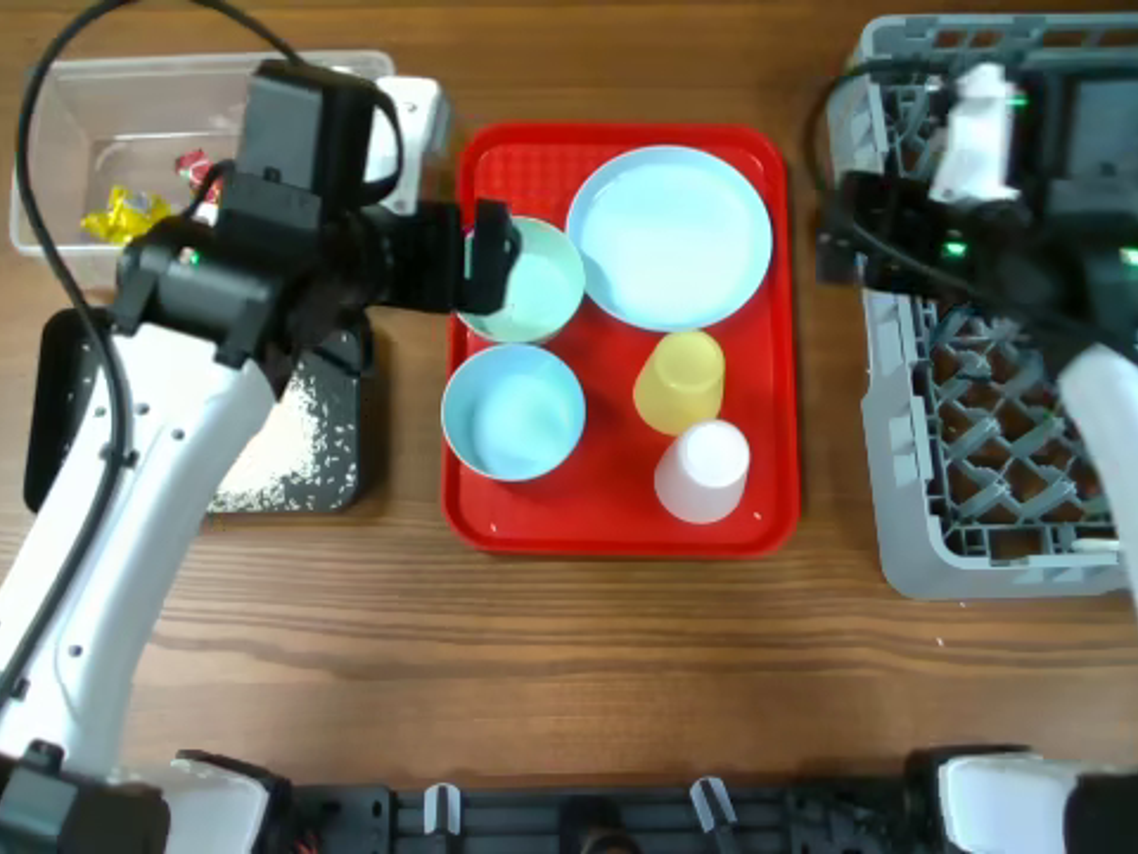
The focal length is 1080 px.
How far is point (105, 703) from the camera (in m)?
0.42
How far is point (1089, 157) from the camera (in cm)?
51.6
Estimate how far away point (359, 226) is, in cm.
57.5
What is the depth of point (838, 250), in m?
0.66
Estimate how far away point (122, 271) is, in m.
0.48
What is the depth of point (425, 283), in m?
0.63
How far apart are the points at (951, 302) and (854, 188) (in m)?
0.09
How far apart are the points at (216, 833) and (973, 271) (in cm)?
53.5
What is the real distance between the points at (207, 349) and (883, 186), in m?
0.41
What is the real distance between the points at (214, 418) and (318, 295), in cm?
8.0
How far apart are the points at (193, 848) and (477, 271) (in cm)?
35.8
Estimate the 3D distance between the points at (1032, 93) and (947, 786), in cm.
41.0
